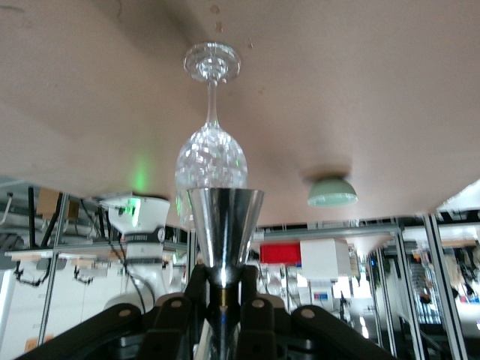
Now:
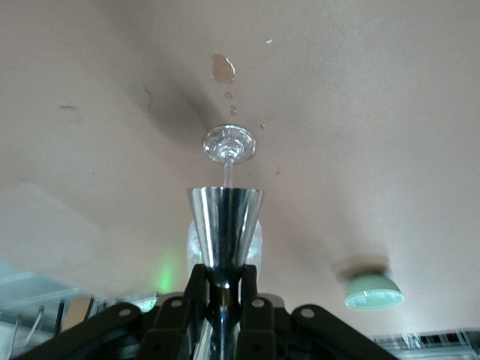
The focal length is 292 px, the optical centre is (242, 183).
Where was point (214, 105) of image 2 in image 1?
[198, 19]
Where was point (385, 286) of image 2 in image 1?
[344, 190]
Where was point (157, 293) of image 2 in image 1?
[133, 192]
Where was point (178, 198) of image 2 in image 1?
[154, 112]
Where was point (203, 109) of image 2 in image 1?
[184, 23]
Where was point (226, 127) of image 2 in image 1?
[210, 44]
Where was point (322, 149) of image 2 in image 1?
[310, 73]
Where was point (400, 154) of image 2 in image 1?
[386, 81]
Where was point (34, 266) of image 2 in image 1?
[1, 170]
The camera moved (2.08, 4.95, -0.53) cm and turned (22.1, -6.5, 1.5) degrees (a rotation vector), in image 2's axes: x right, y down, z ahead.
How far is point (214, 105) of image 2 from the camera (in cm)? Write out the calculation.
Same point in image 1: (198, 19)
Lens distortion: small
Without the rotation = (198, 19) rotated by (-22.1, 6.5, -1.5) degrees = (233, 148)
Parallax in y = 148 − 105 = 43 px
Pixels from centre = 148 − 183 = -35 px
Depth = (focal length × move down − pixels from centre × move ahead) / parallax = (292 × 4.95 − (-35) × (-0.53)) / 43 = (1445.4 − 18.55) / 43 = 1426.85 / 43 = 33.2 cm
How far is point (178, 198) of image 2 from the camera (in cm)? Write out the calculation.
Same point in image 1: (154, 112)
Lens distortion: small
Without the rotation = (154, 112) rotated by (-22.1, 6.5, -1.5) degrees = (190, 229)
Parallax in y = 229 − 198 = 31 px
Pixels from centre = 229 − 183 = 46 px
Depth = (focal length × move down − pixels from centre × move ahead) / parallax = (292 × 4.95 − 46 × (-0.53)) / 31 = (1445.4 − (-24.38)) / 31 = 1469.78 / 31 = 47.4 cm
